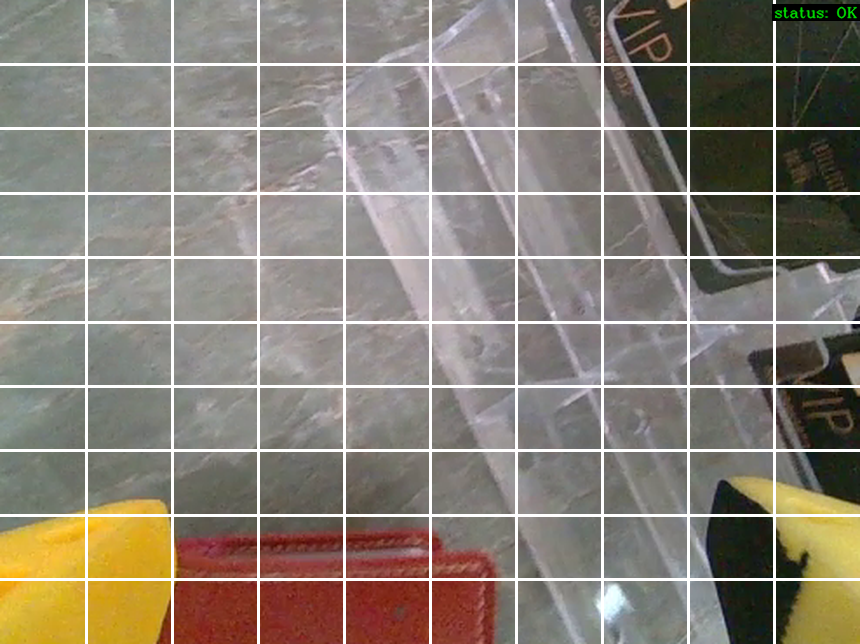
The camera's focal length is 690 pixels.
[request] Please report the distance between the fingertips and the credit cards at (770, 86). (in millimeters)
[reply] Distance is 121 millimeters.
